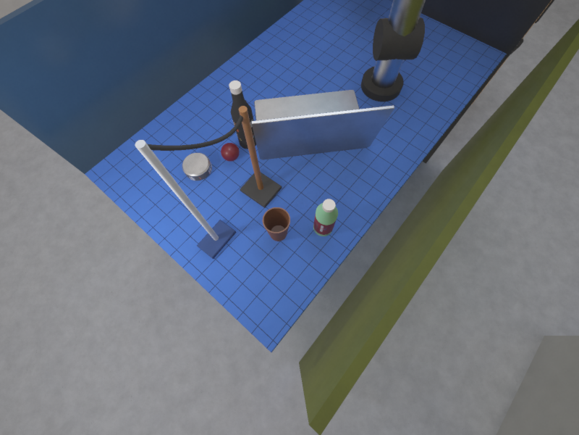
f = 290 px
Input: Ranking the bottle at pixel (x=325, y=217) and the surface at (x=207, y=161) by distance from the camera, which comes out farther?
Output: The surface at (x=207, y=161)
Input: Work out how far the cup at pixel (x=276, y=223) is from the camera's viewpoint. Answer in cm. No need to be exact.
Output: 82 centimetres
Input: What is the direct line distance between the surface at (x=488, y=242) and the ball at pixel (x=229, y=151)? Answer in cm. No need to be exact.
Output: 147 centimetres
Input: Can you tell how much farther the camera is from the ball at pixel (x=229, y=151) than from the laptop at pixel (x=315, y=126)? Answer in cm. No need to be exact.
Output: 12 centimetres
